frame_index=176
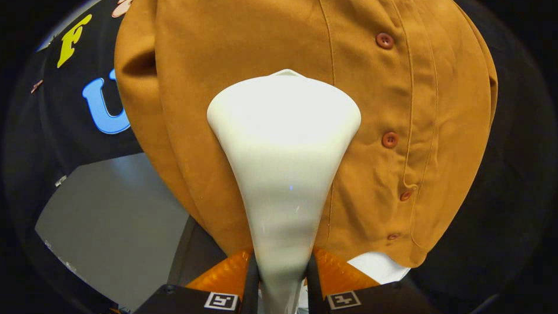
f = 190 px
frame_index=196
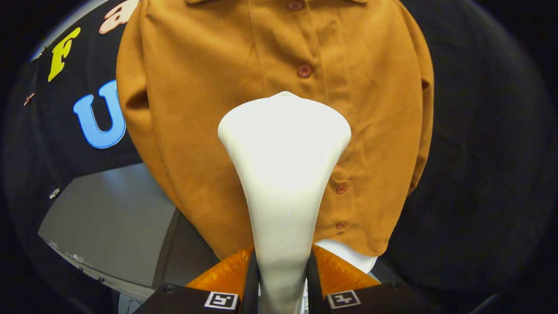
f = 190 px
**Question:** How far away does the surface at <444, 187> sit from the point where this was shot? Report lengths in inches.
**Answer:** 19.0

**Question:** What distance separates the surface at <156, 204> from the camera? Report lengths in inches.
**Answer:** 9.0

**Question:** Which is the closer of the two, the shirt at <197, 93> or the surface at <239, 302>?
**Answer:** surface at <239, 302>

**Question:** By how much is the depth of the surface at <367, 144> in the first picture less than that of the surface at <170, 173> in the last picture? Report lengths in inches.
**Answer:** 2.8

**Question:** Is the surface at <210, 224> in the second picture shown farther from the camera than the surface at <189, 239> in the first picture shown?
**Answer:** yep

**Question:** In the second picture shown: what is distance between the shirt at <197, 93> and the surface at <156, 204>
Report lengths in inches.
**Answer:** 7.3

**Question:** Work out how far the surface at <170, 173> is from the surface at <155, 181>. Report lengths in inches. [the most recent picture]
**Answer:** 4.5

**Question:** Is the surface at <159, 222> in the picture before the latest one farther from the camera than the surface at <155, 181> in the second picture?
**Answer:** nope

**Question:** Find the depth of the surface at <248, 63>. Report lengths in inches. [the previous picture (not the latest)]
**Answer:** 4.3

